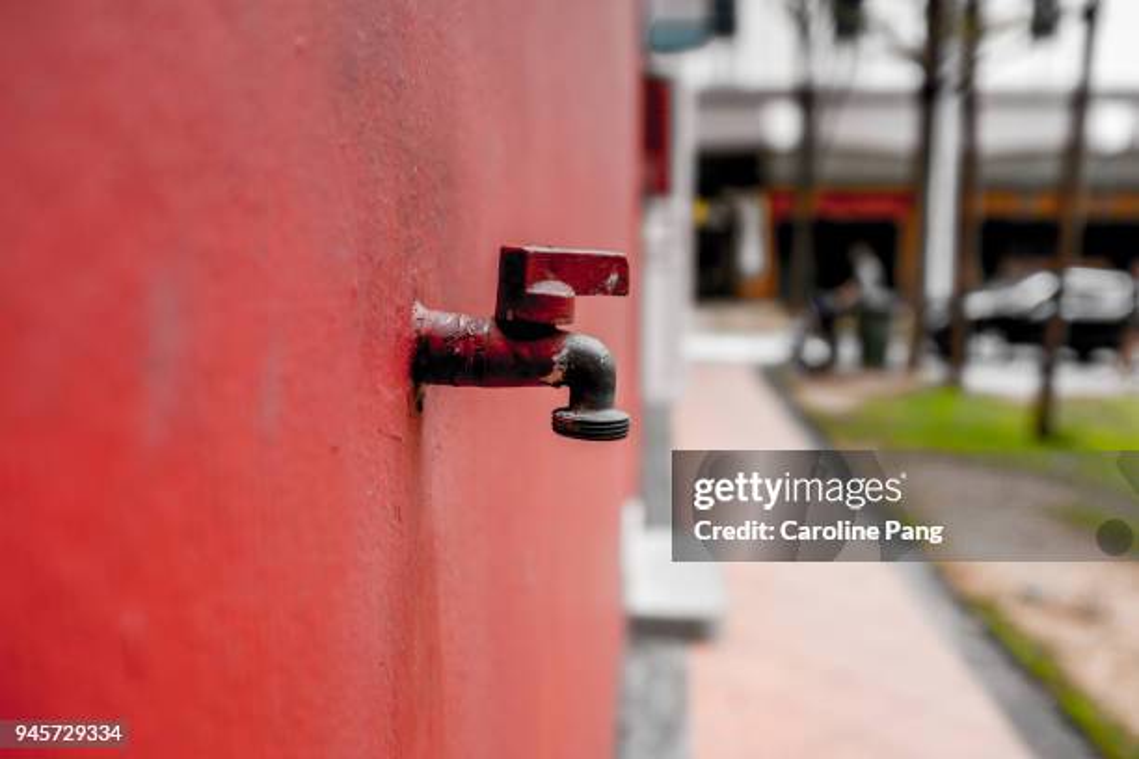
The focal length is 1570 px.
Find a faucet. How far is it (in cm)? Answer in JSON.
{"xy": [533, 337], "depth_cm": 64.0}
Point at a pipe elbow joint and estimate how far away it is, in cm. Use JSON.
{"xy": [589, 391], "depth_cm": 65.3}
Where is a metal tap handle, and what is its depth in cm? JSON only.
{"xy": [555, 281], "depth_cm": 62.3}
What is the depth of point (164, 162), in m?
0.418
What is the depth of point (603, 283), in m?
0.644
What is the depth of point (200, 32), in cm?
42.9
